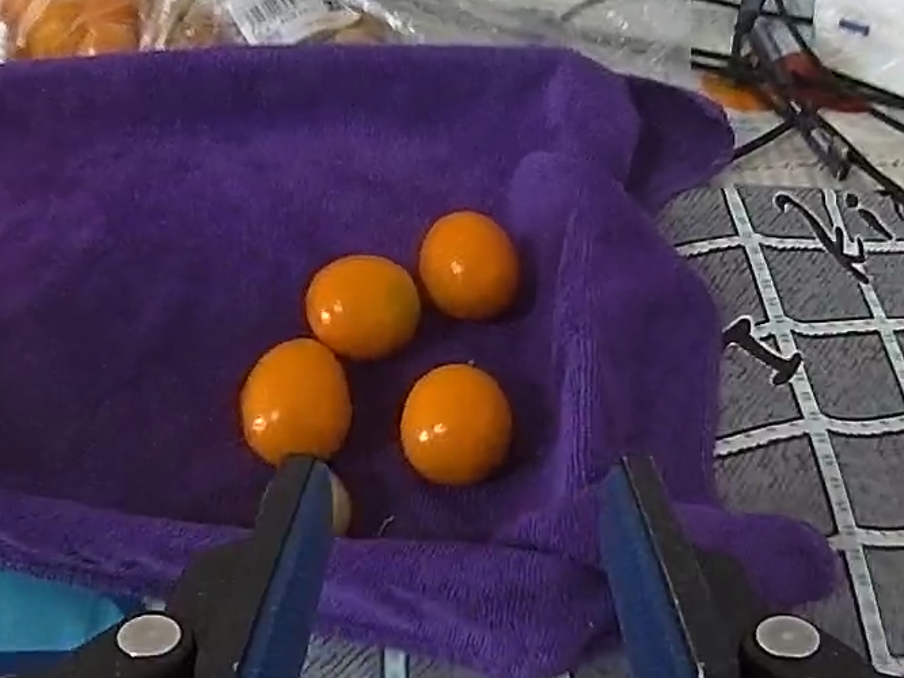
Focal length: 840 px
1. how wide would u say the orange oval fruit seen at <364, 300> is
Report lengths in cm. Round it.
3 centimetres
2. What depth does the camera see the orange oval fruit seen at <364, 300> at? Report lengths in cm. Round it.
24 centimetres
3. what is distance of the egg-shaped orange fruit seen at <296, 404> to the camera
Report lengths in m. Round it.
0.22 metres
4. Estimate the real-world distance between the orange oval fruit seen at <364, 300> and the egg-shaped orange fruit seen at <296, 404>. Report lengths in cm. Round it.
4 centimetres
